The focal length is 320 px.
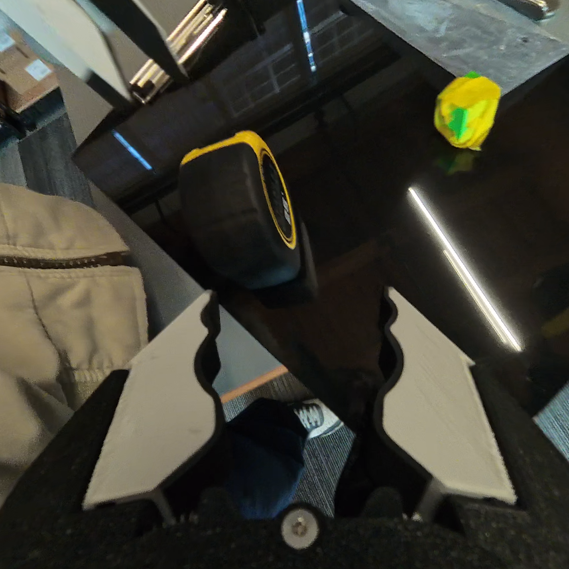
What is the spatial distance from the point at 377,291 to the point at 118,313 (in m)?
0.17

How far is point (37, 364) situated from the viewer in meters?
0.16

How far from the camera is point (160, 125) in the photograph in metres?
0.33

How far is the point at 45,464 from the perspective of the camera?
64 millimetres

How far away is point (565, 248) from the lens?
18.6 cm

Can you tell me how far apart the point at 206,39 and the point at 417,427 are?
15.42 inches

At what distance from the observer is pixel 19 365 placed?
0.16 metres

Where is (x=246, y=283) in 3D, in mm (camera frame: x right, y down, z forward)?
(-24, 2, 224)

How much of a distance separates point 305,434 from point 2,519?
2.708 feet

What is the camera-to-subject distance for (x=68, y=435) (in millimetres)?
70

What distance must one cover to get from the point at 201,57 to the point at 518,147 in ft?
0.94

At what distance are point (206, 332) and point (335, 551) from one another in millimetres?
72

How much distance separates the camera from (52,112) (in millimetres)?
1792

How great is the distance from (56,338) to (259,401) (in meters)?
0.68

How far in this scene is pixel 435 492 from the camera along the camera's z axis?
0.06 metres

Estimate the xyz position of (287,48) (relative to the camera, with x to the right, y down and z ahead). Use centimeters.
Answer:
(0.5, -19.9, 30.7)

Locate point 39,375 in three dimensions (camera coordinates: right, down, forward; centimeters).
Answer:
(-11.8, 4.6, 16.0)

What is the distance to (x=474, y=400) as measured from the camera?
73 millimetres
